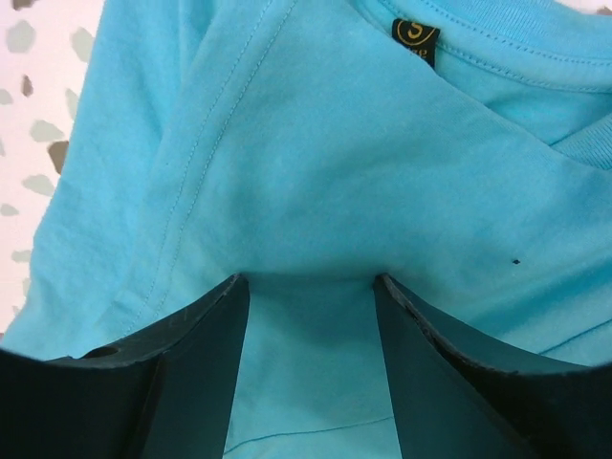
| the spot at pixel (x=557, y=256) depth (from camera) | 124 millimetres |
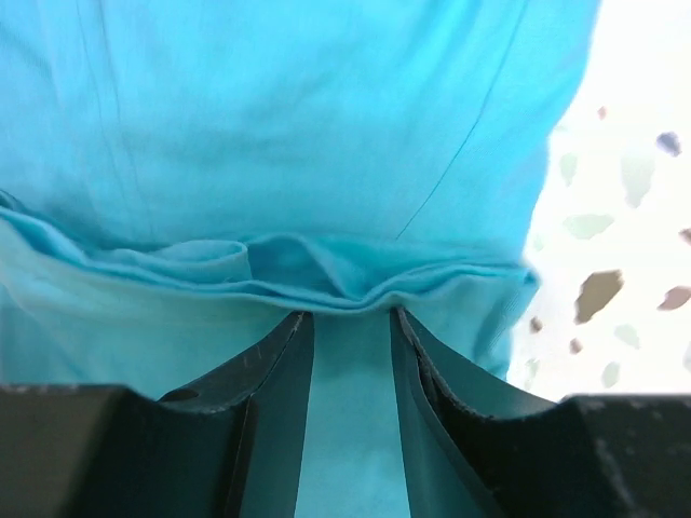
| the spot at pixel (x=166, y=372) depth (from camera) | 166 millimetres |
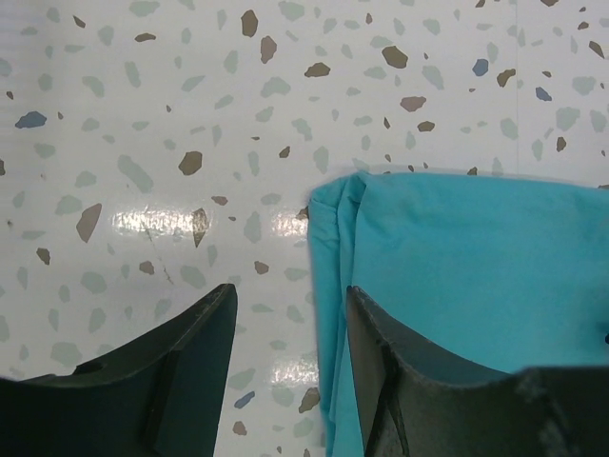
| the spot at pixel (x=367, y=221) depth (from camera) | 258 millimetres |
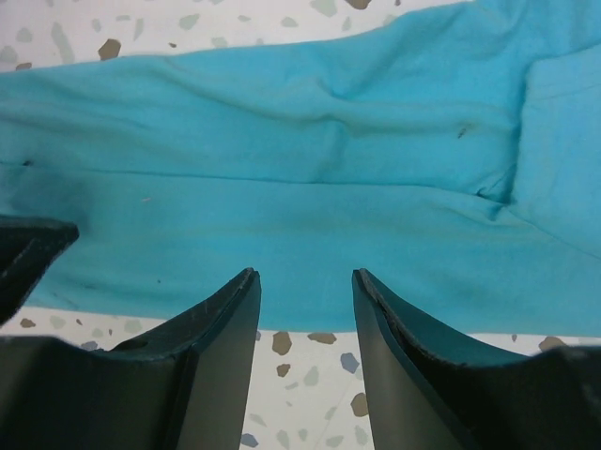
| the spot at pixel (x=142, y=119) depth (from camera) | 260 millimetres |
